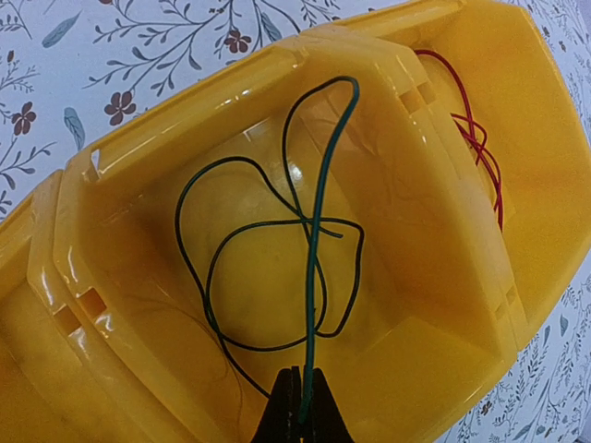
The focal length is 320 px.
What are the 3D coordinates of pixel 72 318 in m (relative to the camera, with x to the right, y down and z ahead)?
(-0.061, 0.027, 0.067)

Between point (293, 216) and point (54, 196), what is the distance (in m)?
0.11

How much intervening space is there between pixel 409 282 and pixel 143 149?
13.8 cm

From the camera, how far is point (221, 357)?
5.69 inches

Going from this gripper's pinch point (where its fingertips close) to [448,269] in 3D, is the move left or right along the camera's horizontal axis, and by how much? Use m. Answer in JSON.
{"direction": "right", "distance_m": 0.060}

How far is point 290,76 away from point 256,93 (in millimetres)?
16

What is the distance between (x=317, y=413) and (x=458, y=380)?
0.08 meters

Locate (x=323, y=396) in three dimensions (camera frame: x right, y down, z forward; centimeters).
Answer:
(0.7, 4.7, 7.4)

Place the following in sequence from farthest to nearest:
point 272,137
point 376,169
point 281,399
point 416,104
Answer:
1. point 272,137
2. point 376,169
3. point 416,104
4. point 281,399

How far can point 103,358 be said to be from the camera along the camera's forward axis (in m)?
0.07

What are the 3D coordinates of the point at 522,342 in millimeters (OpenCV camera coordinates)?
(103, 57, 111)

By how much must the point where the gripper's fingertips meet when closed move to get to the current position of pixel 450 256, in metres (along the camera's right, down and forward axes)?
(0.058, -0.038, 0.017)

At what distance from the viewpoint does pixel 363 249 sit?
170 mm

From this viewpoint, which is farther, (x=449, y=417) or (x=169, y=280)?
(x=169, y=280)

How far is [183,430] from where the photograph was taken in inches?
2.95

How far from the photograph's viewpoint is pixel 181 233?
0.15 metres

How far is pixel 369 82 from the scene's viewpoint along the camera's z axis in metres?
0.10

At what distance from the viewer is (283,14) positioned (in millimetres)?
162

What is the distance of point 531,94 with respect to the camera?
141mm

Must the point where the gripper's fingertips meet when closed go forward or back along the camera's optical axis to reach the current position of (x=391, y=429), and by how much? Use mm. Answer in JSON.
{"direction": "forward", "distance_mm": 18}

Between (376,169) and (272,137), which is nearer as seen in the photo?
(376,169)

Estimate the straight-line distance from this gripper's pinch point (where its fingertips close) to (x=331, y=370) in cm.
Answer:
8.2

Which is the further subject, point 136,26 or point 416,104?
point 136,26

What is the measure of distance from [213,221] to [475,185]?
117 millimetres

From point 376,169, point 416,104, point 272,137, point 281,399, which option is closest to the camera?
point 281,399

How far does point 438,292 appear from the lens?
0.13 meters

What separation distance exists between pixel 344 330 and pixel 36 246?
0.15 metres
